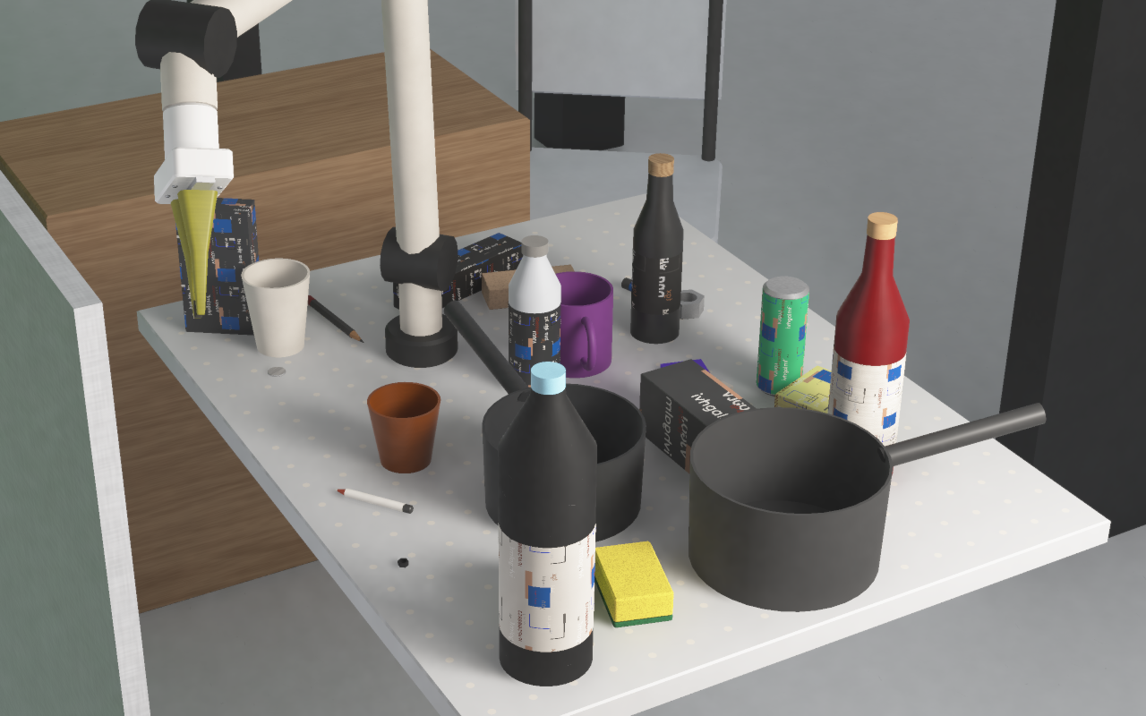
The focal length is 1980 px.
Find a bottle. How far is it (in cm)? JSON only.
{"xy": [546, 536], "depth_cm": 174.4}
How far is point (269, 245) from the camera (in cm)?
327.0
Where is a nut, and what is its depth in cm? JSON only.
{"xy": [691, 304], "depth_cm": 244.6}
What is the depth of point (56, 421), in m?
1.491
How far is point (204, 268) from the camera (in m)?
1.802
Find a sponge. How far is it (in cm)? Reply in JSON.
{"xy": [633, 584], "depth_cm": 190.9}
